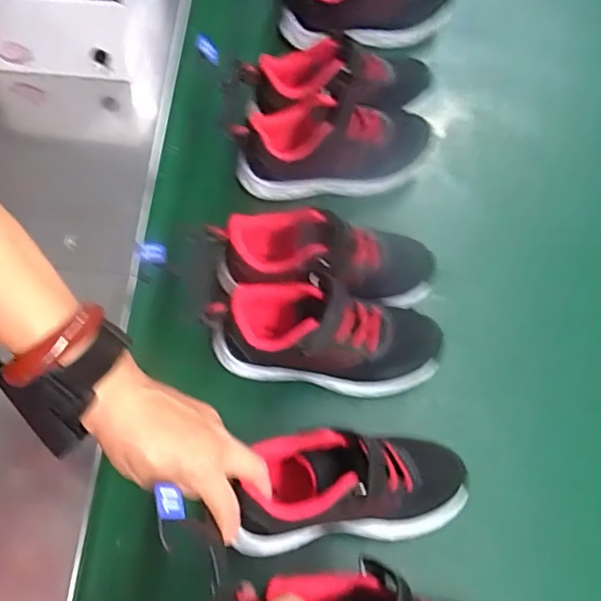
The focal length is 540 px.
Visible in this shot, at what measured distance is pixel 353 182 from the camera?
0.594 metres

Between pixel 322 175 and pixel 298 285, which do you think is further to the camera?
pixel 322 175

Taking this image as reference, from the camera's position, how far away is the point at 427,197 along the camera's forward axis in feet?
2.124

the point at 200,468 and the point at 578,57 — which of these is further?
the point at 578,57

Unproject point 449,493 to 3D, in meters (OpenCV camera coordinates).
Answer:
(0.112, 0.151, 0.429)

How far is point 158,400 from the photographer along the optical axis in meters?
0.318

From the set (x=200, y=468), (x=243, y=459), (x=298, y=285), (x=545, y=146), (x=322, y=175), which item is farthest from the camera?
(x=545, y=146)

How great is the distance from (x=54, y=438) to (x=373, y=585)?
9.13 inches

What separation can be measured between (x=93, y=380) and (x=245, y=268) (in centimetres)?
22.6

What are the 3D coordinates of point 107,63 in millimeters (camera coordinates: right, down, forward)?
(-215, -255, 606)

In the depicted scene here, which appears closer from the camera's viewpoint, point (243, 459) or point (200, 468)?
point (200, 468)

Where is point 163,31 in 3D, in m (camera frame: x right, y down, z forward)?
(-0.166, -0.308, 0.664)

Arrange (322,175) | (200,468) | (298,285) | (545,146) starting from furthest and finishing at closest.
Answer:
1. (545,146)
2. (322,175)
3. (298,285)
4. (200,468)

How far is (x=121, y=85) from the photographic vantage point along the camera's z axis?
0.633m

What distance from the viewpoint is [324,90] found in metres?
0.586

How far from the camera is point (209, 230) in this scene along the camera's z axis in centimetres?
49.0

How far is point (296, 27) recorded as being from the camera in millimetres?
704

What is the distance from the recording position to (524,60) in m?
0.767

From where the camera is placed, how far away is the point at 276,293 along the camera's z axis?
1.561 ft

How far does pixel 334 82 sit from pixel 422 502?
409 mm

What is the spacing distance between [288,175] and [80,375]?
347 mm

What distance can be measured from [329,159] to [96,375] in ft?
1.154

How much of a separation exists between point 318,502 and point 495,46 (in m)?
0.636
